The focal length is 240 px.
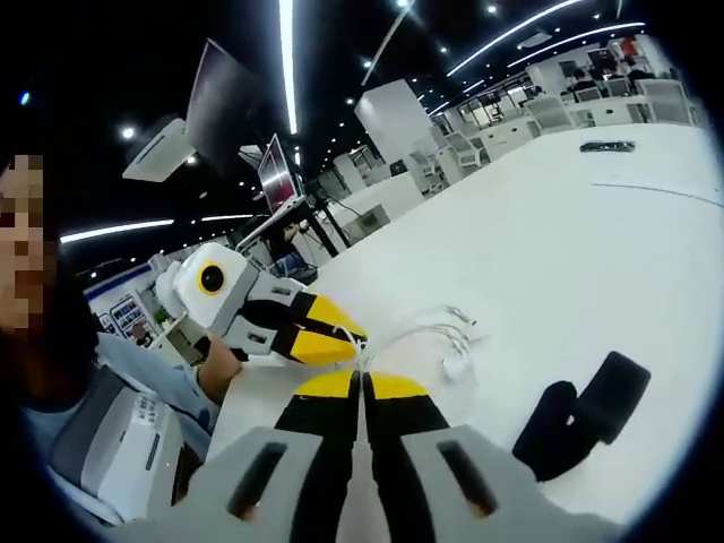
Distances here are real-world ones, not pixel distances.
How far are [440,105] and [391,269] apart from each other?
6.044m

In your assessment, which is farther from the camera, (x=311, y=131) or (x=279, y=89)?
(x=311, y=131)

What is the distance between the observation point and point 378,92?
3940 mm

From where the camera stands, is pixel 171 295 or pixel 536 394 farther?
pixel 171 295

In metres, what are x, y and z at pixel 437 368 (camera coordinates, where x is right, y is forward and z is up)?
(0.055, 0.155, -0.071)

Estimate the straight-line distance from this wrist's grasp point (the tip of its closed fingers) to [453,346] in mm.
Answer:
69

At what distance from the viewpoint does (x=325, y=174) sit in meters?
5.393

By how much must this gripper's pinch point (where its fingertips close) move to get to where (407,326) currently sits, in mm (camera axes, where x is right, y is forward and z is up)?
(33, 91, 1)

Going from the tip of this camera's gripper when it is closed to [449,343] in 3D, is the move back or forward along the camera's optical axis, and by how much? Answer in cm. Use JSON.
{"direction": "forward", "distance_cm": 4.2}

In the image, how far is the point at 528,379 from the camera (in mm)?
103

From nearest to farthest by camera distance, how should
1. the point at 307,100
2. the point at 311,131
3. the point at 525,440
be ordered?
the point at 525,440, the point at 307,100, the point at 311,131

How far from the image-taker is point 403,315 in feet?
0.779

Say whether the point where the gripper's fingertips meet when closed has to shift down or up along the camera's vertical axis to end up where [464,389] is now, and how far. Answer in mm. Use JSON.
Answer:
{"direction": "down", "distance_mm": 20}

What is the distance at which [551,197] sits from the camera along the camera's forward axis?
26.1 centimetres

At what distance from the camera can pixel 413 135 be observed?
4.193 metres

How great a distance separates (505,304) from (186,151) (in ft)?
11.507

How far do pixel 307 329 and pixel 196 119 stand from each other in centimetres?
110.0

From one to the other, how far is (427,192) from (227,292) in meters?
4.642

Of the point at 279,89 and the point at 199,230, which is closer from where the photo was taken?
the point at 279,89

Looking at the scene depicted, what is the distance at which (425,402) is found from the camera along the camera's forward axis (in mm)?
83

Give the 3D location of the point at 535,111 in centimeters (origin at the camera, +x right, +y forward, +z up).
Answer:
(167.9, 143.8, 151.7)

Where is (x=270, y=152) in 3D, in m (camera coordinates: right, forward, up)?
(-0.335, 0.772, 0.438)

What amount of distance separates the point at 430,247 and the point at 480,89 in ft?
20.310

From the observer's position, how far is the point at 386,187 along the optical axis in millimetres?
2070

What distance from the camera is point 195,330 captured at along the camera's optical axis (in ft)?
10.775

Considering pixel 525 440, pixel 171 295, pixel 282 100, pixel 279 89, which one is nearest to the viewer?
pixel 525 440

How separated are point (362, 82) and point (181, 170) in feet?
12.583
